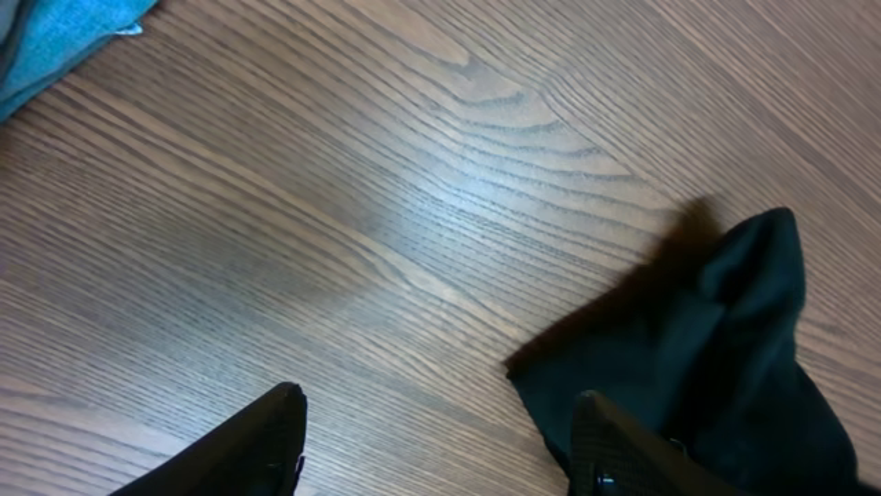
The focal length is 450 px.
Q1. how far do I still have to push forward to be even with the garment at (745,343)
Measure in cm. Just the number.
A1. 14.4

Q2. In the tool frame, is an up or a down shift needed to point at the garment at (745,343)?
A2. down

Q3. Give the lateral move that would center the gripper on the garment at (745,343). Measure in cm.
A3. right by 18.2

